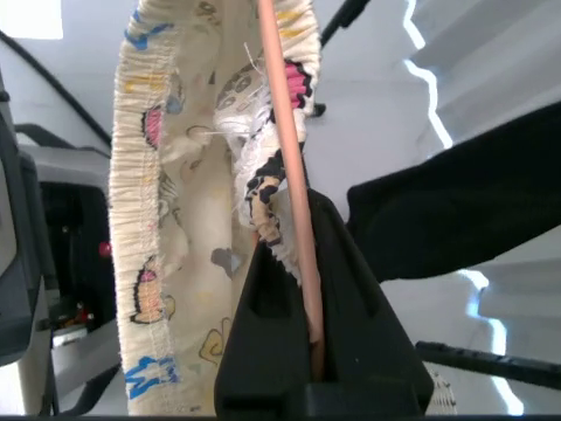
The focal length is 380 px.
<question>Figure out whether pixel (30, 237) or pixel (92, 385) is nearer the camera. Return JSON.</question>
<answer>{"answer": "pixel (30, 237)"}</answer>
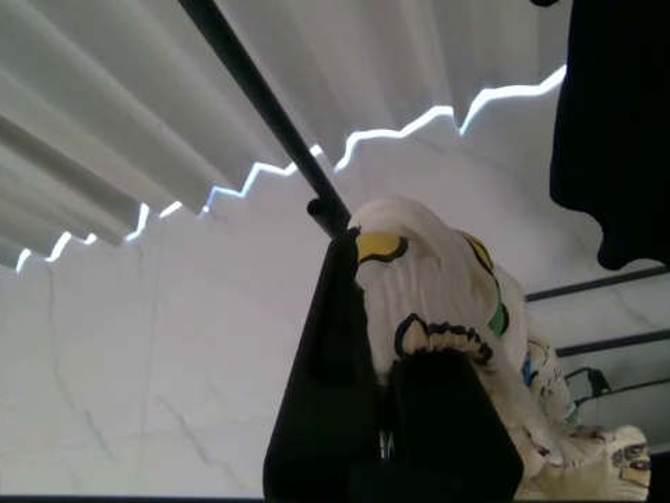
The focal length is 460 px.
<question>Figure out whether pixel (131, 204) or pixel (462, 115) is nearer the camera. Return JSON.</question>
<answer>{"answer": "pixel (462, 115)"}</answer>
